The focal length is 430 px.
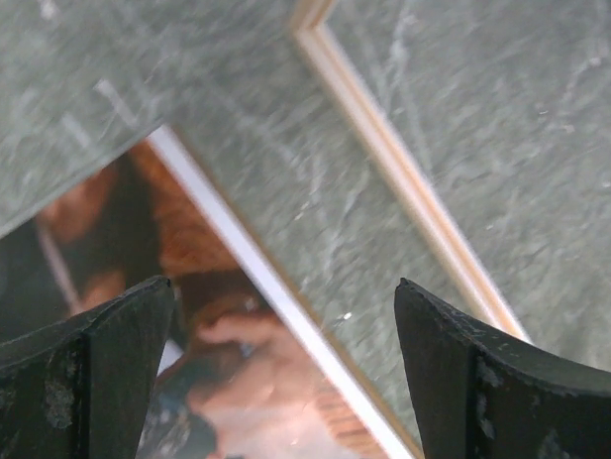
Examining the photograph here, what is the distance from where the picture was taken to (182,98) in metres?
0.355

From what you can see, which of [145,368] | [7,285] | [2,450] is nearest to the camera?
[2,450]

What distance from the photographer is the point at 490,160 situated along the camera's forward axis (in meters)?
0.402

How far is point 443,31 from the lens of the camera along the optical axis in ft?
1.307

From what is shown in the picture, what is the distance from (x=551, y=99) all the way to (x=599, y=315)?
0.216 meters

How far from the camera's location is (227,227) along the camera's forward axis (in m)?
0.352

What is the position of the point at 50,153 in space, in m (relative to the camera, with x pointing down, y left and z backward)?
(-0.061, 0.203, -0.335)

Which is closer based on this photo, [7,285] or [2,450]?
[2,450]

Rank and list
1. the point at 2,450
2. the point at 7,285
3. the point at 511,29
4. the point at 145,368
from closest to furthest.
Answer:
the point at 2,450
the point at 145,368
the point at 7,285
the point at 511,29

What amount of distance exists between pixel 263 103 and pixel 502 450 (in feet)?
1.102

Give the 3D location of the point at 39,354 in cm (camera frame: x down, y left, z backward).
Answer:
(2.4, 5.0, -7.9)

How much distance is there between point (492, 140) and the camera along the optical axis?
15.88 inches

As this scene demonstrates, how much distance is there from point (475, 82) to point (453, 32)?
51 mm

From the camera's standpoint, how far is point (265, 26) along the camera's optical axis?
1.210ft

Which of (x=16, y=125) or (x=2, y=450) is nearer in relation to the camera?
(x=2, y=450)

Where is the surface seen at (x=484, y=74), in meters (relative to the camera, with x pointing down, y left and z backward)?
(-0.145, -0.169, -0.404)

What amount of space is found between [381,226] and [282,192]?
0.093 m

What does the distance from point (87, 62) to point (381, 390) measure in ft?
1.216

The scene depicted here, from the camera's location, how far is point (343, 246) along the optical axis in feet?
1.229

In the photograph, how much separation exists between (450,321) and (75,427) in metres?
0.084

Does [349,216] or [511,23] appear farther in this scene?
[511,23]

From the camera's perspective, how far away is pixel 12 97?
1.088 ft

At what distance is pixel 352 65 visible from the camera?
0.382m
